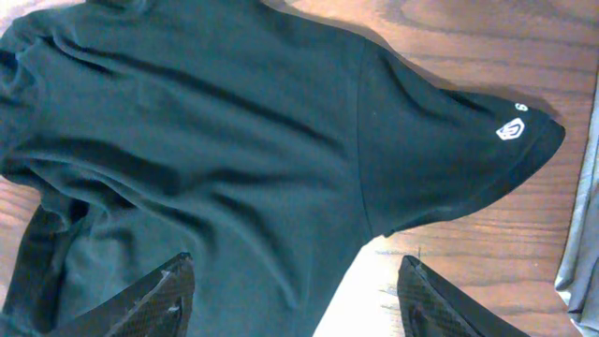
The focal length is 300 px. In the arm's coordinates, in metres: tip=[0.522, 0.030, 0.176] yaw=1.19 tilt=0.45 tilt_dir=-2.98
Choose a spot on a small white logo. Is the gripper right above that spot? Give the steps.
Small white logo: at (512, 129)
Spot straight below the gripper: (347, 197)
Gap right in the picture ≈ 0.128 m
Gap up in the picture ≈ 0.060 m
Picture right, in the arm's axes = (cos(yaw), sin(yaw)) = (cos(1.19), sin(1.19)) = (0.372, 0.928)
Picture up, in the arm's axes = (-sin(yaw), cos(yaw)) = (-0.928, 0.372)
Move = gap right × picture right + gap up × picture up = 0.128 × (0.372, 0.928) + 0.060 × (-0.928, 0.372) = (-0.008, 0.141) m
Target = tip + move = (0.522, 0.030) + (-0.008, 0.141) = (0.514, 0.171) m
Distance to move = √((-0.008)² + 0.141²) = 0.141 m
Lined up (within 0.02 m)? 0.141 ≥ 0.02, so no
